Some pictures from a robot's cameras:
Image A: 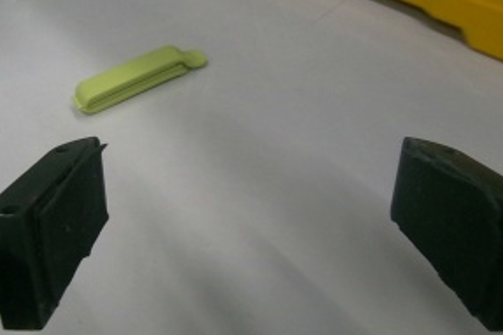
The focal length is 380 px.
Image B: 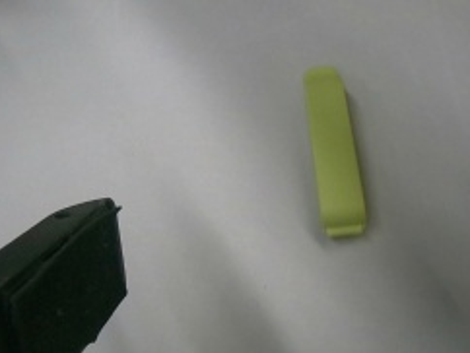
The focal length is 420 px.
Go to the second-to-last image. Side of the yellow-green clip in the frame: left.
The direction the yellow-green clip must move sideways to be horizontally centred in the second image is left.
